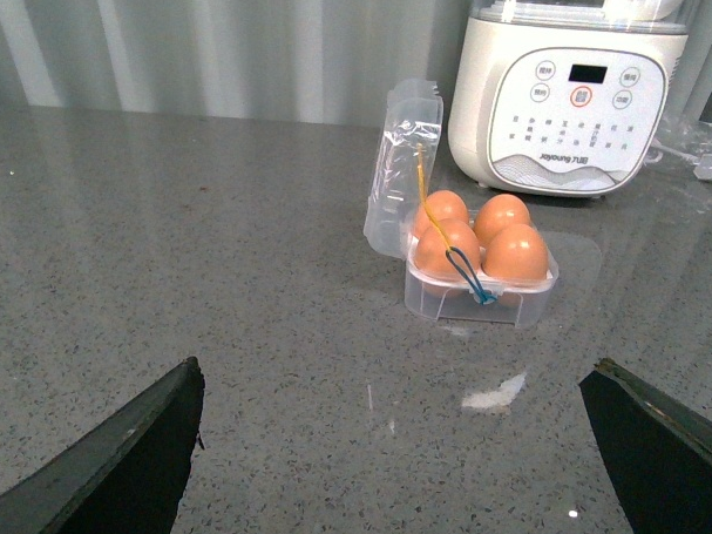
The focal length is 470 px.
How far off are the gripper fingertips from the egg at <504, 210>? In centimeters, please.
26.2
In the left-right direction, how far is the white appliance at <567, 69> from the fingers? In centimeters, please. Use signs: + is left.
-18.3
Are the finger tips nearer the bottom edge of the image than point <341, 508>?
no
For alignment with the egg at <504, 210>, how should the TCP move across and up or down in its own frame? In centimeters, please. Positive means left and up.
-10.1, -5.6
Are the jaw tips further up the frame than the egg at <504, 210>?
no
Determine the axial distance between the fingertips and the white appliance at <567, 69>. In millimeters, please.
372
